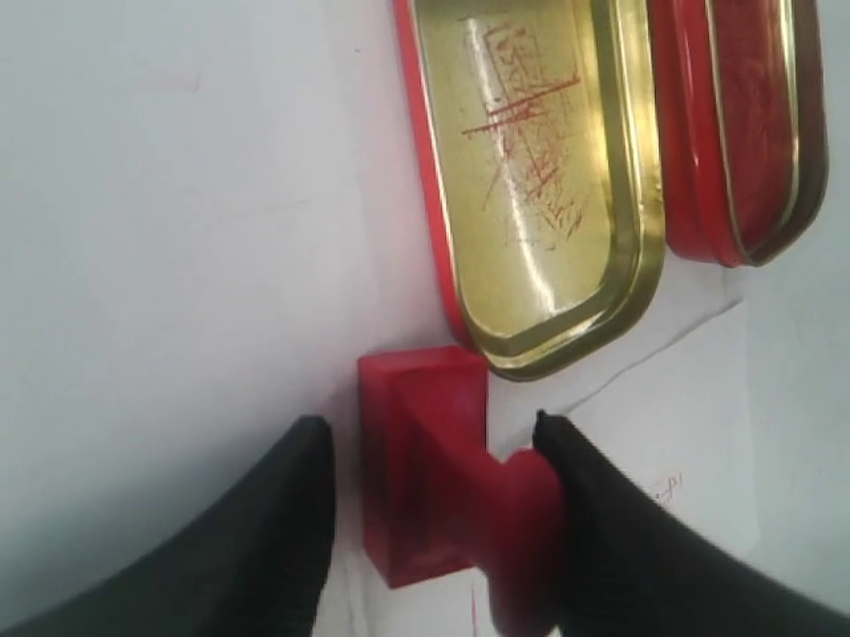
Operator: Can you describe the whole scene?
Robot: An open, shallow metal tin with a red outside and a shiny gold inside lies on a white surface, with red scratchy marks on the gold. A red block-like object with a blurry, rounded upper part sits by its corner, between two dark gripper fingers. There are also a few faint red marks on the white surface.
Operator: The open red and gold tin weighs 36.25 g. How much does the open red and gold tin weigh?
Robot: It weighs 36.25 g.
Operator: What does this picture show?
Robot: Two black gripper fingers are around a red block-like object with a rounded top, next to an open red and gold tin on a white surface.
